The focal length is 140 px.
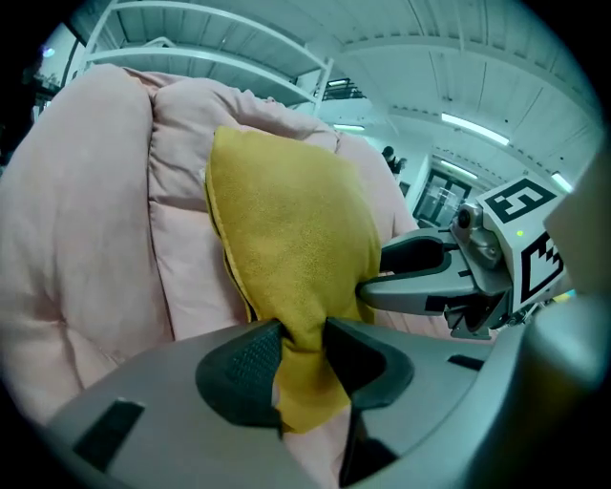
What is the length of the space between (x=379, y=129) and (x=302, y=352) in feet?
18.14

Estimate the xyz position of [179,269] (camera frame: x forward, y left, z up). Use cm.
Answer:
(13.7, 14.8, -2.7)

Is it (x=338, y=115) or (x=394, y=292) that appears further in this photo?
(x=338, y=115)

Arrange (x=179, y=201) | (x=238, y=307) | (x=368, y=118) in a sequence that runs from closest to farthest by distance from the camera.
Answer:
(x=179, y=201) < (x=238, y=307) < (x=368, y=118)

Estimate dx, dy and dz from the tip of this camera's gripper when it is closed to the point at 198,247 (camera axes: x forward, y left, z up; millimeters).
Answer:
(45, 141, 52)

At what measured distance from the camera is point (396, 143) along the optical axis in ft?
10.91

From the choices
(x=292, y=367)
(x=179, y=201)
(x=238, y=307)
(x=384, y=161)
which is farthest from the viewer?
(x=384, y=161)

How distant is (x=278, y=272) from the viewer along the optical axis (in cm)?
9.3

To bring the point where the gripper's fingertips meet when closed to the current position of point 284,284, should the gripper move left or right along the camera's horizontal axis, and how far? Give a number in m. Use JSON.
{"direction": "left", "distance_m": 0.022}

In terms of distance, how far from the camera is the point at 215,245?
17.1 centimetres

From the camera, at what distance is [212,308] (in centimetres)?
15.7

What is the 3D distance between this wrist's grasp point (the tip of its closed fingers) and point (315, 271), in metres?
0.04

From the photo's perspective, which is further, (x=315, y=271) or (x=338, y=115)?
(x=338, y=115)

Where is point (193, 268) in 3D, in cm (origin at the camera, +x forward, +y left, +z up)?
(14.7, 13.5, -2.7)

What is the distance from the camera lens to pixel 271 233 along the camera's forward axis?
0.09m

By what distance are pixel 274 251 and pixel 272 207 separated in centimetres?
2.9

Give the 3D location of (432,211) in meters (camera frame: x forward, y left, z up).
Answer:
(4.441, -4.926, 1.359)

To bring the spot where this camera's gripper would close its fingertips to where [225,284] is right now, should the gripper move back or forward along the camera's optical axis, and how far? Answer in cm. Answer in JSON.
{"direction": "forward", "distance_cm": 6.4}

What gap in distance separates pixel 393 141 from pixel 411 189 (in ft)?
5.09

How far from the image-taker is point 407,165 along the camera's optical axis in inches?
131.43

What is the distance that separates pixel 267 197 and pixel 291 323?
8.6cm

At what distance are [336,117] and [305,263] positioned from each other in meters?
5.69

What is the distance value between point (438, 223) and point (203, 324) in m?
6.75

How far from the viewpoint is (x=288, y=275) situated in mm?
94

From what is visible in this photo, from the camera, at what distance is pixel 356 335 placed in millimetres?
68

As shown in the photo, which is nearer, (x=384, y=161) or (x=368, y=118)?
(x=384, y=161)

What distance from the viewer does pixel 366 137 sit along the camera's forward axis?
3800mm
